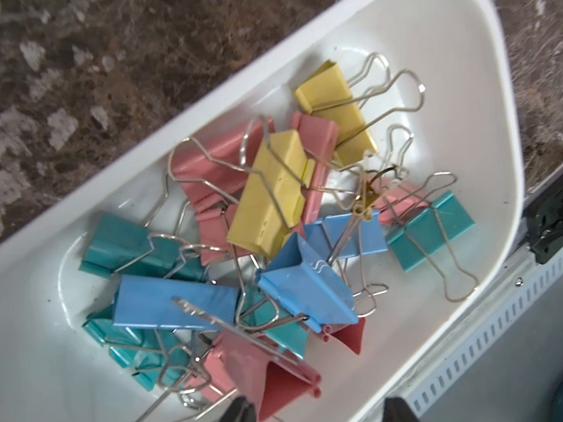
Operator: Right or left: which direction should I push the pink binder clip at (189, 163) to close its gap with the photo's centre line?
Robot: right
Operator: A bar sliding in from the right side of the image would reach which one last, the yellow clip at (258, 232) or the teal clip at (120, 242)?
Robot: the teal clip
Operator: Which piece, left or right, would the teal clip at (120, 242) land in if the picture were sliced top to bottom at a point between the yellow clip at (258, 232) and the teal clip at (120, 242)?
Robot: left
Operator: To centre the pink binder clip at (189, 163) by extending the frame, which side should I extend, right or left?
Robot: left
